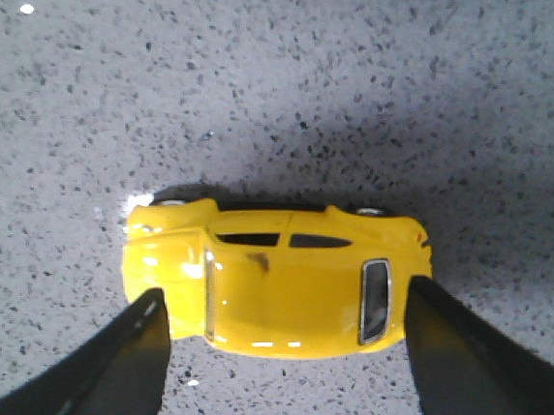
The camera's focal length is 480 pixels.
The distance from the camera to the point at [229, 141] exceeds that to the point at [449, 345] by 8.0 centimeters.
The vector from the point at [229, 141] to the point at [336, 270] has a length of 6.3 centimeters.
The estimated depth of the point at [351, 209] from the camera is 16.9 centimeters.
